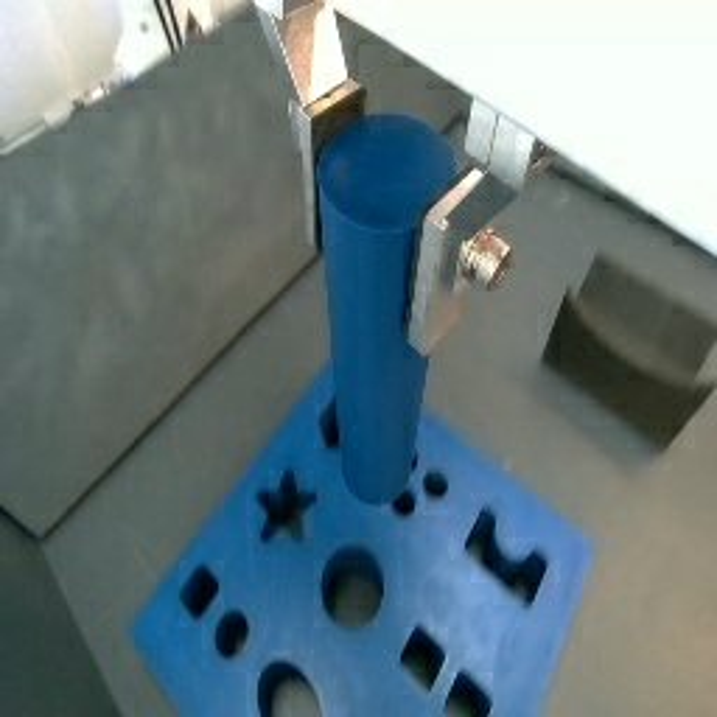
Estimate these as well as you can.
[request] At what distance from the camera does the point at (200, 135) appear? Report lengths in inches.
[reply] 17.3 inches
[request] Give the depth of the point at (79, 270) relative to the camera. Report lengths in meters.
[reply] 0.385 meters
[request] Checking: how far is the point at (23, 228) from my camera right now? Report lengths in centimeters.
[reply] 36.3 centimeters
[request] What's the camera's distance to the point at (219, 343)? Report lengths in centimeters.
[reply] 45.3 centimeters
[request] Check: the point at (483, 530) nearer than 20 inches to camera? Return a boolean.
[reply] true
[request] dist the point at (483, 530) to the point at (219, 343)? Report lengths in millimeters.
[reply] 287 millimeters
